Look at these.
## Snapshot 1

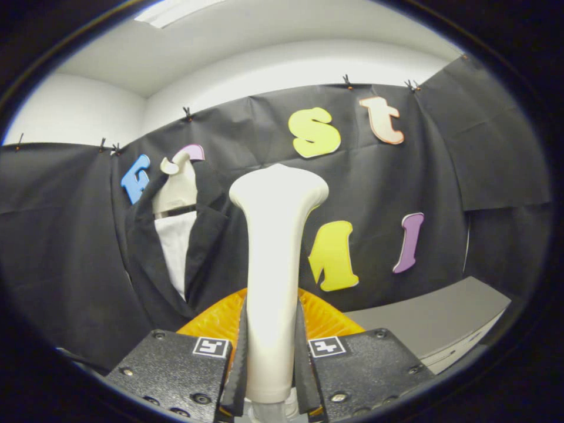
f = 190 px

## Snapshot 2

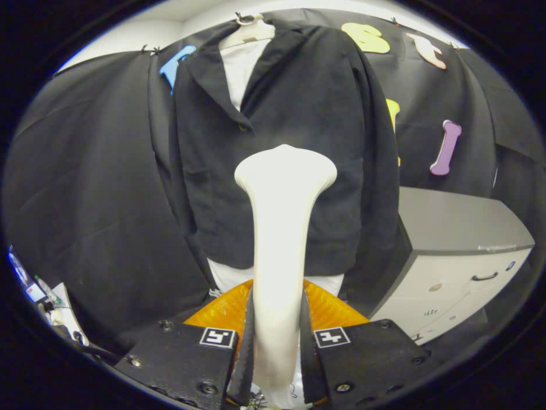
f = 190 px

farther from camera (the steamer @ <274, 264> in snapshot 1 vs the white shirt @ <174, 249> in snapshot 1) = The white shirt.
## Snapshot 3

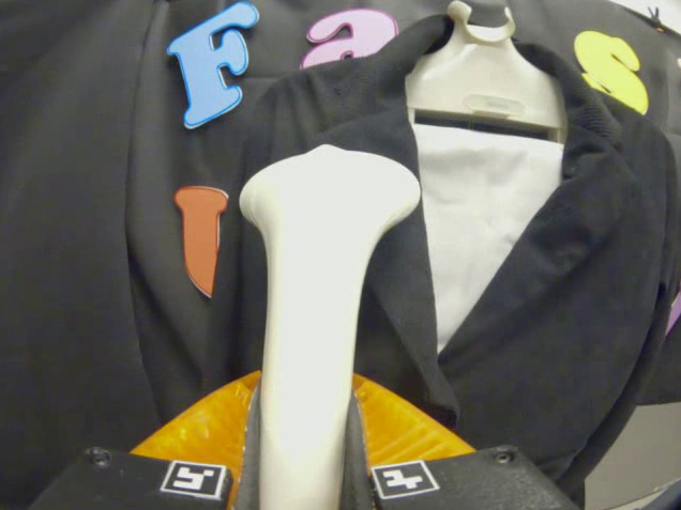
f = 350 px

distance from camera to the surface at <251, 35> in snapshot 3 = 65.0 cm.
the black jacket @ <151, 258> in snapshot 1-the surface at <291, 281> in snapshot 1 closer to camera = The surface at <291, 281> in snapshot 1.
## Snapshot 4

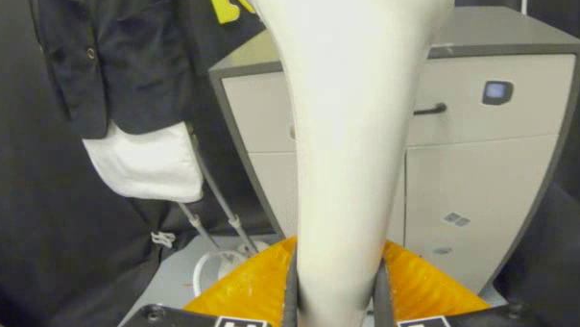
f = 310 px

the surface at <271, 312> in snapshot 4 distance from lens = 8.8 cm.
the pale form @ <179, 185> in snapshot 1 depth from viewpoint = 35.1 cm.
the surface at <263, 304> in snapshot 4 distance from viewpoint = 9.3 cm.
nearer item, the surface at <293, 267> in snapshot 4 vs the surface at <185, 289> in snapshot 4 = The surface at <293, 267> in snapshot 4.
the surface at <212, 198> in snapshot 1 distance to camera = 30.3 cm.
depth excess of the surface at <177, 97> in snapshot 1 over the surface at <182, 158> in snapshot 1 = 97.6 cm.
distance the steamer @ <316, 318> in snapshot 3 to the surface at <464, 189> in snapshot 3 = 17.0 cm.
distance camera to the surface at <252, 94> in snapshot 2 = 26.1 cm.
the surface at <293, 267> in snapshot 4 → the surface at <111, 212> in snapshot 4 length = 38.8 cm.
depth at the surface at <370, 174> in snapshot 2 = 28.4 cm.
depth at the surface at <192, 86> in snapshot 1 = 129.4 cm.
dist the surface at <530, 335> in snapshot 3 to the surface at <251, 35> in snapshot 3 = 87.4 cm.
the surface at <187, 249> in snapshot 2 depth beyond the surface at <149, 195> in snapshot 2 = 25.9 cm.
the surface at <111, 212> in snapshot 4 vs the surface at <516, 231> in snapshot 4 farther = The surface at <111, 212> in snapshot 4.
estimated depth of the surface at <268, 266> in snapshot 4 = 11.7 cm.
